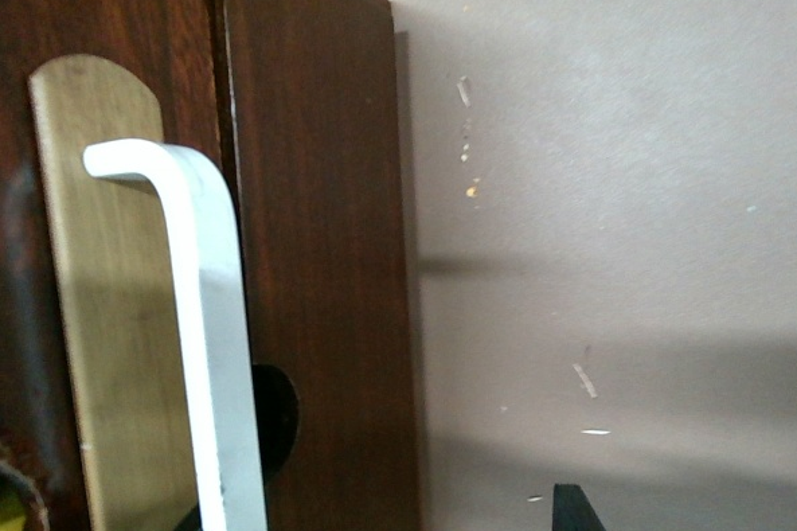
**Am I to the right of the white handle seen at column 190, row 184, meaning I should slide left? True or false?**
true

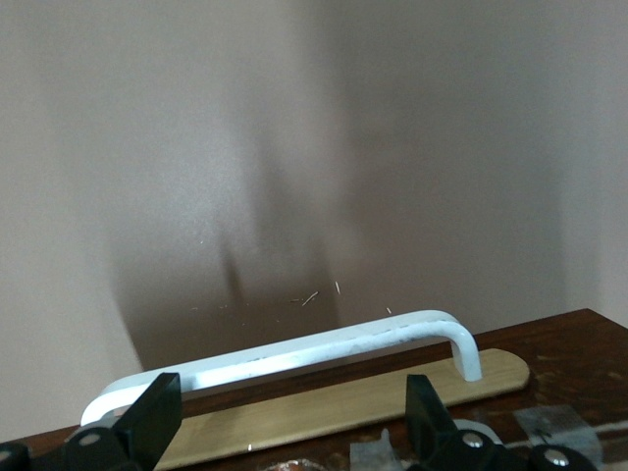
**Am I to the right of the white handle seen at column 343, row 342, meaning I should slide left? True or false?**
false

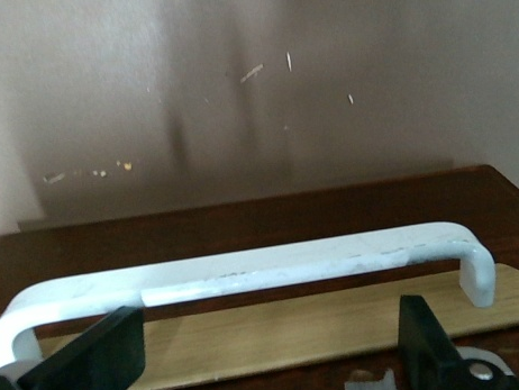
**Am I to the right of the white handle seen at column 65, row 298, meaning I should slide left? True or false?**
true

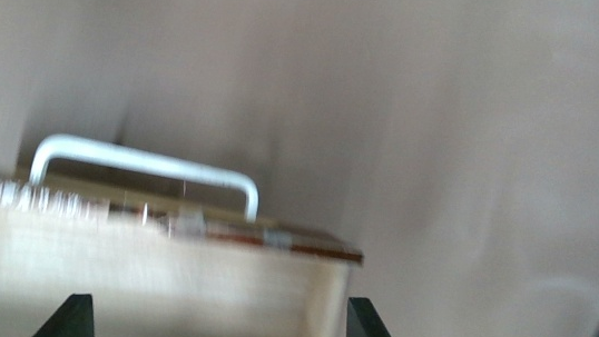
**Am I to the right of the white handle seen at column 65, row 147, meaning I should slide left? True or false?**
true

